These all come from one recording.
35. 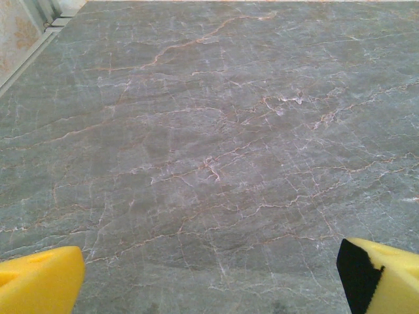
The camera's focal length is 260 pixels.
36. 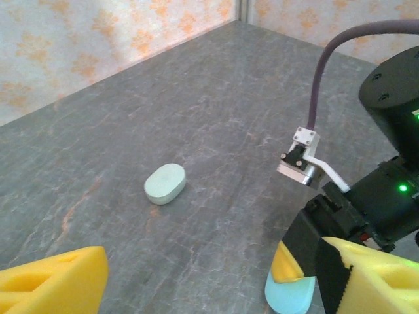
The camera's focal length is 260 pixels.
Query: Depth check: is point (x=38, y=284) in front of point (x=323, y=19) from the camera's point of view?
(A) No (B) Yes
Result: B
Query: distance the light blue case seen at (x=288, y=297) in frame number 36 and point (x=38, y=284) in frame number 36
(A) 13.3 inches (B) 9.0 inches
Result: B
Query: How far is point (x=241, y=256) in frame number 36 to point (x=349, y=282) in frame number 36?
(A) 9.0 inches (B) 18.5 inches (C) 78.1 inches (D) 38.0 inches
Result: A
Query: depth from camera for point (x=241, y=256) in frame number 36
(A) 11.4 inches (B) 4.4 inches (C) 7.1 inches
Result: A
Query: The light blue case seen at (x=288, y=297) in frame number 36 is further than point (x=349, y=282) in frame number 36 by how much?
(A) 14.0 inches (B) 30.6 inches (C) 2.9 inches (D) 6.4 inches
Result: D
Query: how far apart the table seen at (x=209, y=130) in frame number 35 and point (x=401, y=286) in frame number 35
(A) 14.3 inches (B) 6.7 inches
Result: B
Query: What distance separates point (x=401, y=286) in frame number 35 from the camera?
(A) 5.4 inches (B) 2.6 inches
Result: B
